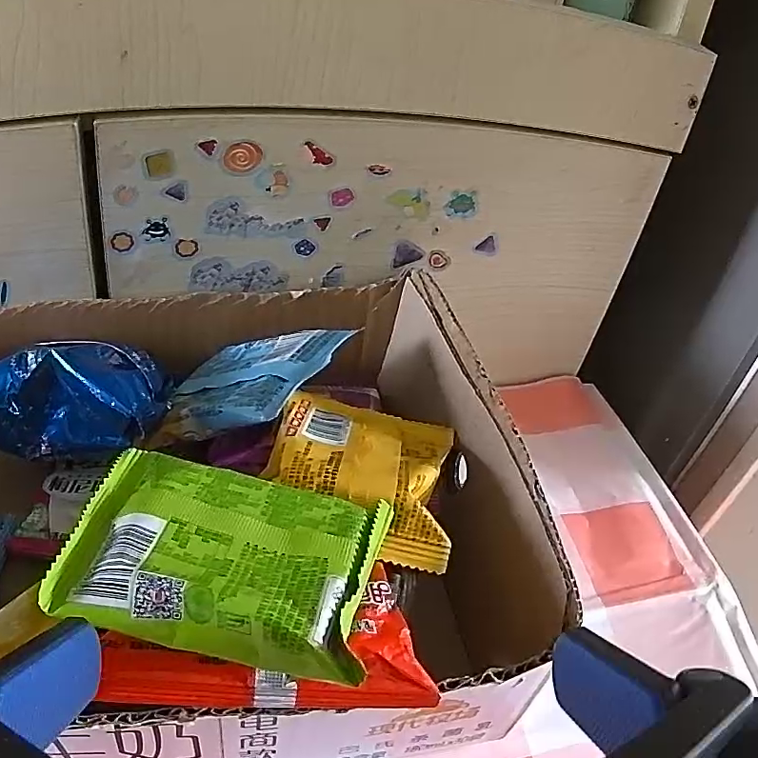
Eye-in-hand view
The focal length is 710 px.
### Facing the camera, which way do I nudge the red pack near (395,660) so it gets nearer the green pack near (223,565), my left or right?
right

### After a horizontal flip (left swapped with right), which half of the image would the green pack near (223,565) be in, right or left?
right

